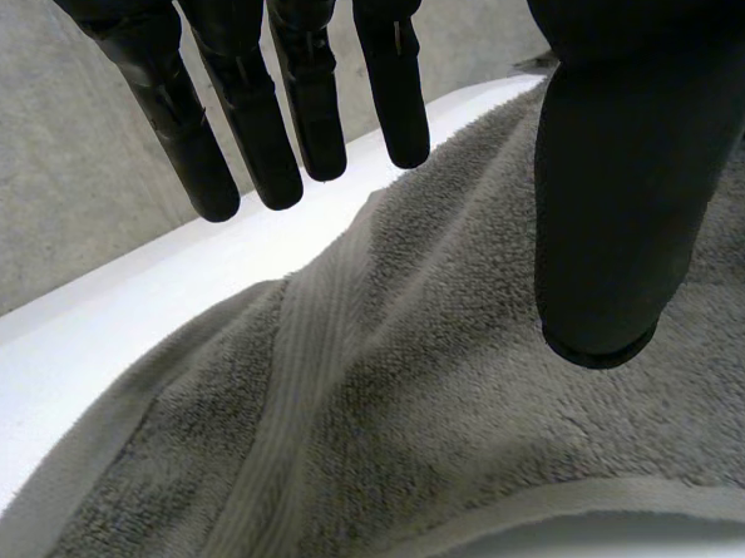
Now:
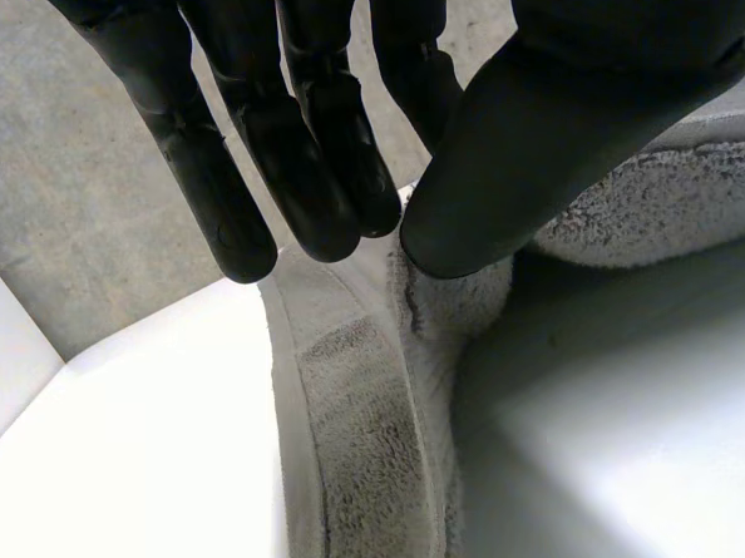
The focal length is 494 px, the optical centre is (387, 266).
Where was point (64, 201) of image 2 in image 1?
out of view
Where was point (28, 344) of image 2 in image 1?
out of view
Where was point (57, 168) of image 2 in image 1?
out of view
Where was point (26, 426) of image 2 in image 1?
out of view
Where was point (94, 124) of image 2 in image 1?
out of view
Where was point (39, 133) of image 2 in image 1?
out of view
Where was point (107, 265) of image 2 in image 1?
out of view
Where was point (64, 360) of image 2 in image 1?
out of view
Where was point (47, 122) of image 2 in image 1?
out of view
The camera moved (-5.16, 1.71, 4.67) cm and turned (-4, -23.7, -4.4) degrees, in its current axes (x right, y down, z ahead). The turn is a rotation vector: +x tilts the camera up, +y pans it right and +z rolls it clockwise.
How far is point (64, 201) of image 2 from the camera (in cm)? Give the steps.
In image 1: out of view, so can't triangulate
Depth ≈ 61.3 cm
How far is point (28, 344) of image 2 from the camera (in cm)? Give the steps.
In image 1: out of view, so can't triangulate
Depth ≈ 58.6 cm
